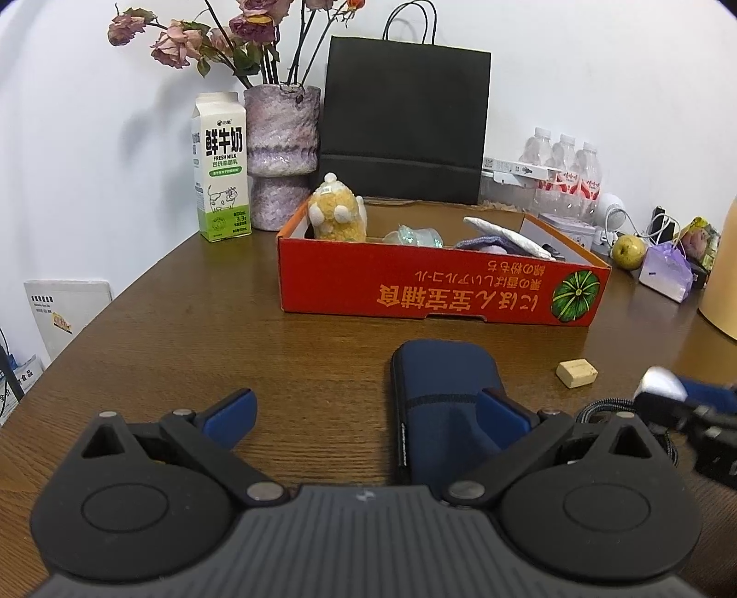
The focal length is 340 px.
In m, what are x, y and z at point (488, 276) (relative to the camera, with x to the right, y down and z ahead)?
(0.107, -0.026, 0.286)

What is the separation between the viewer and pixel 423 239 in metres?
0.358

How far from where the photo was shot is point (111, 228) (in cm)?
62.1

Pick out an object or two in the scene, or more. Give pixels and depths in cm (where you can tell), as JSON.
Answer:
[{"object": "clear cup", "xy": [415, 237]}, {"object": "small tan block", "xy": [577, 371], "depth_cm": 22.9}, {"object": "yellow plush toy", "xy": [336, 212], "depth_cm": 35.8}, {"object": "red cardboard box", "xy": [415, 295], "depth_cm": 29.6}, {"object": "dark blue pouch", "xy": [442, 396], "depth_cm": 18.4}, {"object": "milk carton", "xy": [222, 170], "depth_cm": 44.3}]

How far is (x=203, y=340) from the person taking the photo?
0.864ft

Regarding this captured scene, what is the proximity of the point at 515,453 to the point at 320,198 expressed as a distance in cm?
33.4

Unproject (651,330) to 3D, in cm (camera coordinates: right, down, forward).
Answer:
(35.5, 3.0, 31.9)

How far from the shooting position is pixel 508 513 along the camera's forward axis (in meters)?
0.050

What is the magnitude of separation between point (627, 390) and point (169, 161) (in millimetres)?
797

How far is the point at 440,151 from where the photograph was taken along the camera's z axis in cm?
47.9

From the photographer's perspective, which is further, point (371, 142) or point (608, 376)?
point (371, 142)

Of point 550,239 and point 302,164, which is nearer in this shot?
point 550,239

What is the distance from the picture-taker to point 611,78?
0.477 m

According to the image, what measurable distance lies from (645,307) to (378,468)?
457 mm

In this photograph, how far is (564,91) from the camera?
0.508m

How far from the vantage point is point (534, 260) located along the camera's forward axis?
27.8 centimetres

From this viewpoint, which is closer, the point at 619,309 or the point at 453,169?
the point at 619,309

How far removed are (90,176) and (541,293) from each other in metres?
0.889
